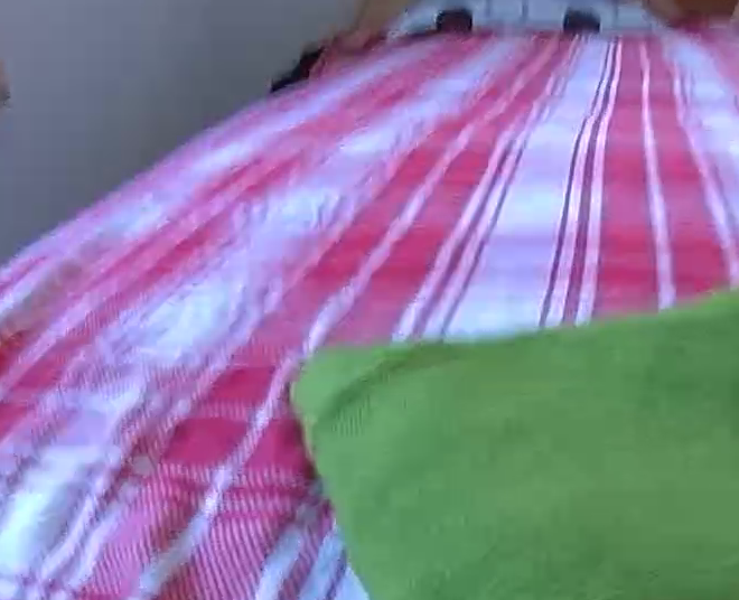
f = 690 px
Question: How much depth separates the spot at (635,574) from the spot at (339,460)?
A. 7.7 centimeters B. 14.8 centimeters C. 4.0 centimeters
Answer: A.

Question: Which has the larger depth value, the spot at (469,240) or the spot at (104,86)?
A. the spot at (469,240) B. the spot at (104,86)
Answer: B.

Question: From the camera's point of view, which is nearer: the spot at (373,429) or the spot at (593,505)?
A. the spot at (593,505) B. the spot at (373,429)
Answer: A.

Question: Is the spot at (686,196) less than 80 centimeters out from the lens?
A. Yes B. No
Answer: A.

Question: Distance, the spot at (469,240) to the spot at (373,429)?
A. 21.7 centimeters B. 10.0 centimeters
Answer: A.

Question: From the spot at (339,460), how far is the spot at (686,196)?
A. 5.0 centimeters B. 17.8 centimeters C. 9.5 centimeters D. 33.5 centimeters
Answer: D.

